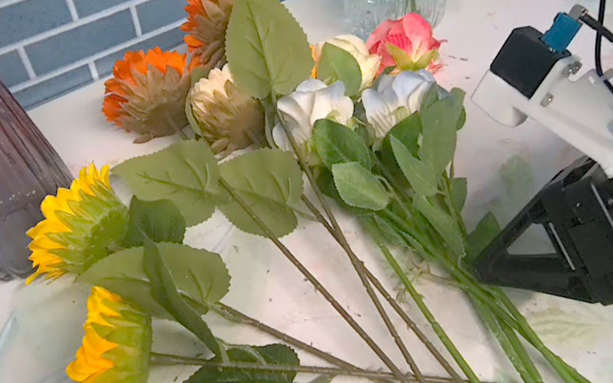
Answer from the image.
The surface at x=179, y=261 sits 324 millimetres from the camera.
The range from the camera to the surface at x=164, y=184 is 396 millimetres.
The range from the camera to the surface at x=295, y=359 is 331 millimetres.
Taking depth into account, the surface at x=164, y=184 and the surface at x=327, y=78 are 171 millimetres apart.
The estimated depth of the surface at x=327, y=78 from the camera is 465 millimetres.
